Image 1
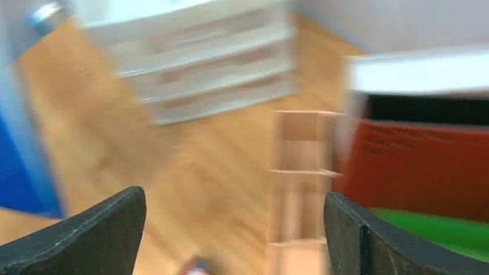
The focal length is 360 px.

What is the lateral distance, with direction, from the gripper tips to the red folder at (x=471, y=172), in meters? right 0.149 metres
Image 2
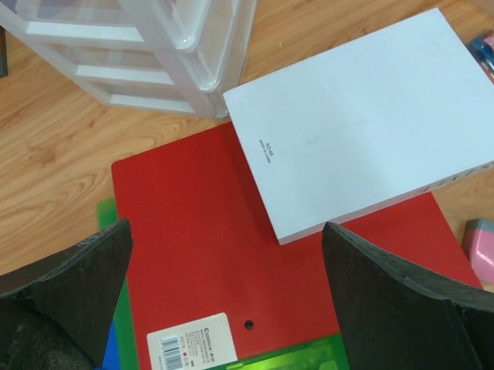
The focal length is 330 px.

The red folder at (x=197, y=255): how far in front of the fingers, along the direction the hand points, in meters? about 0.075 metres
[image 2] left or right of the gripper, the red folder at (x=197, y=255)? left
